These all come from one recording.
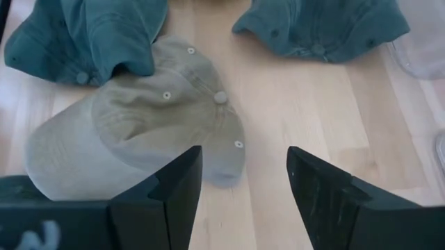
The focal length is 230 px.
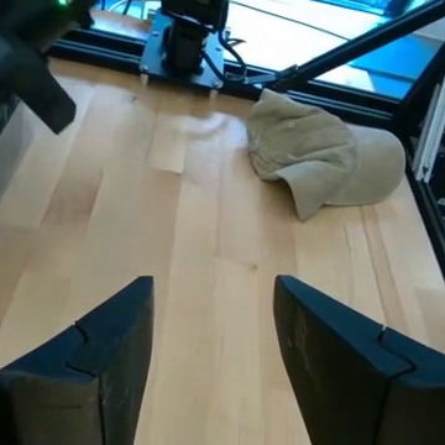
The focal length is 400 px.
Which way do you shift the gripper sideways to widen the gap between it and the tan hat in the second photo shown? left
